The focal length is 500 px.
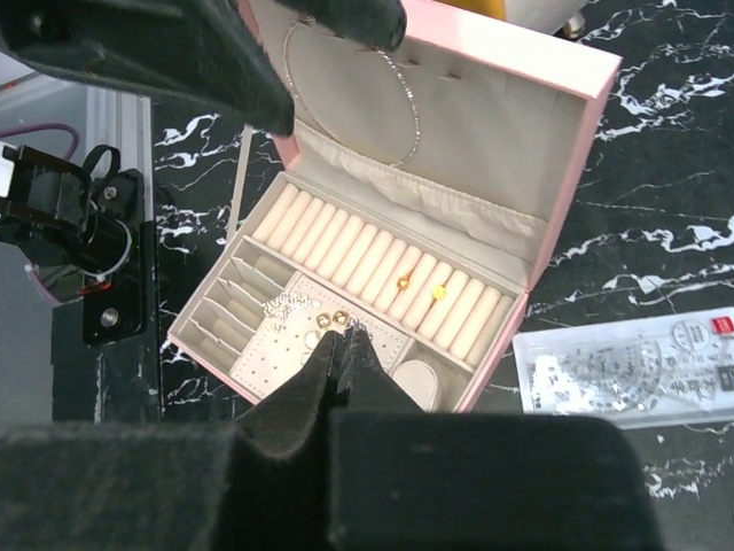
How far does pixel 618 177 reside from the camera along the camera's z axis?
0.438 metres

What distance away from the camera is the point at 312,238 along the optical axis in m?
0.412

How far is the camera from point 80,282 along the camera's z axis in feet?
1.762

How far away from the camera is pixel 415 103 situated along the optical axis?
295 mm

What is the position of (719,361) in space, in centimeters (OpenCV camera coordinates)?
(26.5, 6.4, 36.7)

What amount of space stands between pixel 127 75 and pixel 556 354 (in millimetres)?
361

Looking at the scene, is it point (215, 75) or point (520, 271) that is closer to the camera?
point (215, 75)

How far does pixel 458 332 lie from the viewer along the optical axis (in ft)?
1.180

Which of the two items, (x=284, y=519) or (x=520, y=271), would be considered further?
(x=520, y=271)

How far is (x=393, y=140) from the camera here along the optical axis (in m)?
0.337

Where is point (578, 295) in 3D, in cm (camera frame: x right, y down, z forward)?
(17.7, 1.7, 41.3)

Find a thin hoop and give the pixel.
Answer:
(353, 92)

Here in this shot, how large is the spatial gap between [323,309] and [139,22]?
0.889 ft

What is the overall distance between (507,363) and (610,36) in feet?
1.118

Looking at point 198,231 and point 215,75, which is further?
point 198,231

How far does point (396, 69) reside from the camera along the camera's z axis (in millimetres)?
281

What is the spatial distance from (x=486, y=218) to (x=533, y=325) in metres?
0.127

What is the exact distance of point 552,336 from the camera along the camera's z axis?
1.322ft
